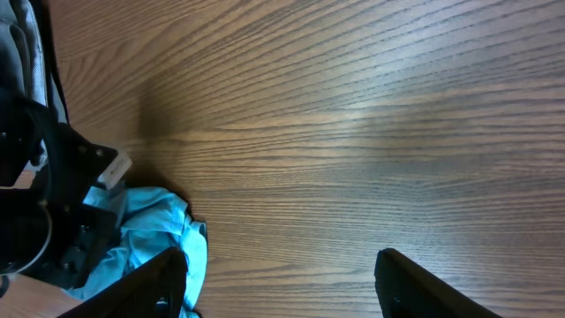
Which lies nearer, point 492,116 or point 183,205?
point 492,116

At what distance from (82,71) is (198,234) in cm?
27.2

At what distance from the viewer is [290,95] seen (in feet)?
0.902

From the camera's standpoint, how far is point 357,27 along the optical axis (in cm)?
23.7

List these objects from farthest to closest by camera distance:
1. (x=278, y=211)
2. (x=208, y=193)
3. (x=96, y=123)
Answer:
(x=96, y=123), (x=208, y=193), (x=278, y=211)

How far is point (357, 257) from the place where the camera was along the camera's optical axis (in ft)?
0.939

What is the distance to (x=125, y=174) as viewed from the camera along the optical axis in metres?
0.400

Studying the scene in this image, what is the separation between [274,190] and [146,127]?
7.33 inches

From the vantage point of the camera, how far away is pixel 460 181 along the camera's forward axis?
23.3 centimetres

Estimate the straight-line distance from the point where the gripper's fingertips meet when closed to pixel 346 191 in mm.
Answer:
191

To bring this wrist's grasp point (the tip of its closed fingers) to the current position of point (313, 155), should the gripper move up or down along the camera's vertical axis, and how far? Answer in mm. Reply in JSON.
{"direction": "up", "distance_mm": 37}

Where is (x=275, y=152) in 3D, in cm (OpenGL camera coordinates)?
(-0.4, 0.6, -29.6)

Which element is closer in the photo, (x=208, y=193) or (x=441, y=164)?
(x=441, y=164)

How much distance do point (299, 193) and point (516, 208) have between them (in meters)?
0.181

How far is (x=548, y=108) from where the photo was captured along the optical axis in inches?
7.88

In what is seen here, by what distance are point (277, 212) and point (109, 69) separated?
0.922ft

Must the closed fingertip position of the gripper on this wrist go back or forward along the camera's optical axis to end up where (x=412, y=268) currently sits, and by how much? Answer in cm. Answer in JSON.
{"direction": "back", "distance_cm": 2.0}

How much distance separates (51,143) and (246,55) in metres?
0.179

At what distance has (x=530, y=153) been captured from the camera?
21.0 centimetres

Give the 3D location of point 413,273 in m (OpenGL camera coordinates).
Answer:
(0.034, -0.029, -0.072)

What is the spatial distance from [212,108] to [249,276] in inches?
8.12

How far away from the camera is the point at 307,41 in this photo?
256 millimetres

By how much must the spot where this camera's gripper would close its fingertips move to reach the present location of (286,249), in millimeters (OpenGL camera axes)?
(7, -67, -224)

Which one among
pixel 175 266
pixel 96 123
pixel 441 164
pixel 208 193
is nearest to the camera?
pixel 175 266

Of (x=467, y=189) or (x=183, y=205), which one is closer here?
(x=467, y=189)

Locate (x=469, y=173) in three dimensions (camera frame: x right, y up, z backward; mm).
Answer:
(153, -13, -229)

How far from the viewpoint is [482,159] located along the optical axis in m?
0.223
